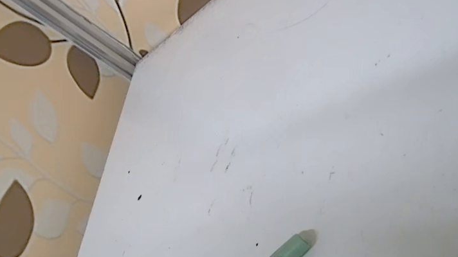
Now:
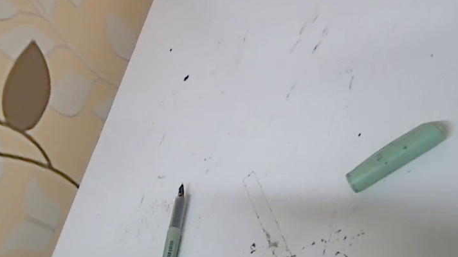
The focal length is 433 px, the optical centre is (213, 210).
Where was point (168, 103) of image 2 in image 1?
[126, 221]
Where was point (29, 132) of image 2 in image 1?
out of view
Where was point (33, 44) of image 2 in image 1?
[15, 183]
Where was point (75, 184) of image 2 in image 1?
out of view
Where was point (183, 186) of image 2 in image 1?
out of view
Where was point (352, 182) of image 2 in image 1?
out of view
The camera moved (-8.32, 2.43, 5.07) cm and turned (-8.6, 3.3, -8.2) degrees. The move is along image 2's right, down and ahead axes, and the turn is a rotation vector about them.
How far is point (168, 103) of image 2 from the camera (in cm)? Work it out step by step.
Same point in image 1: (126, 221)
Lens distortion: small, but non-square pixels can throw off triangulation
Estimated depth: about 47.1 cm
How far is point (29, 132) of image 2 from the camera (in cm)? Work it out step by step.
Same point in image 1: out of view, so can't triangulate
Estimated depth: about 56.5 cm
